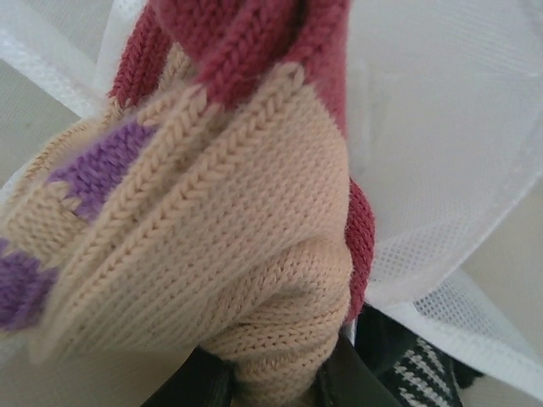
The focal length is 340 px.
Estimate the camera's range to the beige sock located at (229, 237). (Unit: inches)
Approx. 2.6 in.
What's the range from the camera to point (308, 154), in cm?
Approx. 6.6 cm.
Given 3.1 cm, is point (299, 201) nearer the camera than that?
No.
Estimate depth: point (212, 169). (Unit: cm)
Approx. 6.1 cm.
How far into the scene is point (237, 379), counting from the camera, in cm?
Approx. 6.9 cm.
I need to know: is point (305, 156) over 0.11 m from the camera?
No.
